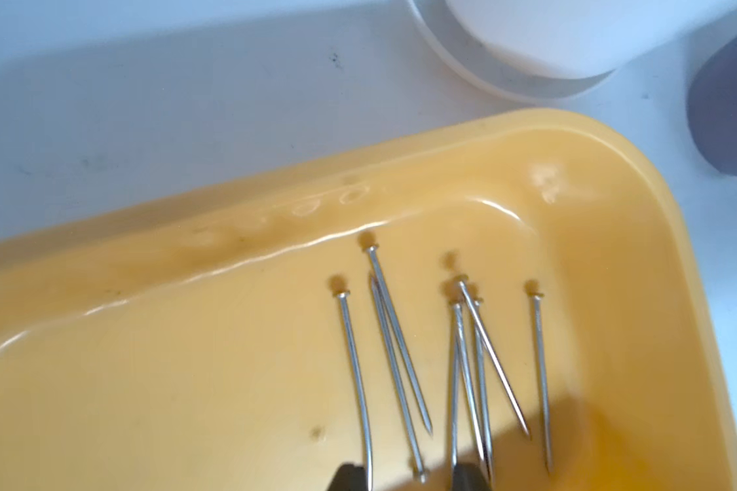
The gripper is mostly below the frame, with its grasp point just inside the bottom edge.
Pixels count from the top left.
Relative to my gripper, is the yellow storage box near column 692, row 325 on the left or the right?
right
Quick check: fingertips to the yellow storage box near column 692, row 325, along the approach axis, how far? A rough figure will do.
about 0.04 m
